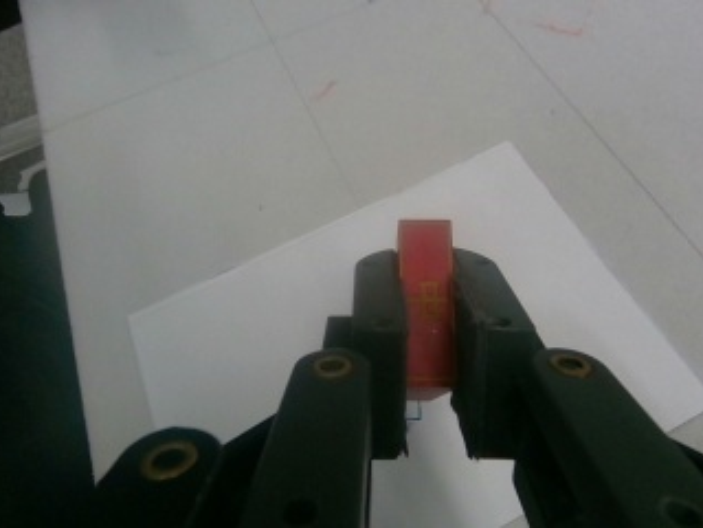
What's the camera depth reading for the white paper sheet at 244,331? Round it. The white paper sheet at 244,331 sits about 16 centimeters away.
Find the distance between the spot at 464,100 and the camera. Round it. Somewhere near 19 centimeters.
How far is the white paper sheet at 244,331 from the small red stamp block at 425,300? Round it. It's about 8 centimeters.
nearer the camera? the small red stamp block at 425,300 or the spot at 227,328 The small red stamp block at 425,300, I think.
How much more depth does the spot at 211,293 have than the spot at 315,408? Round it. It's 10 centimeters deeper.
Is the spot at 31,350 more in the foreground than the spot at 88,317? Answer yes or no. no
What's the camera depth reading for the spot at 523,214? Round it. 16 centimeters, roughly.
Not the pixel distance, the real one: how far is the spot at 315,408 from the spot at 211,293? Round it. About 11 centimeters apart.
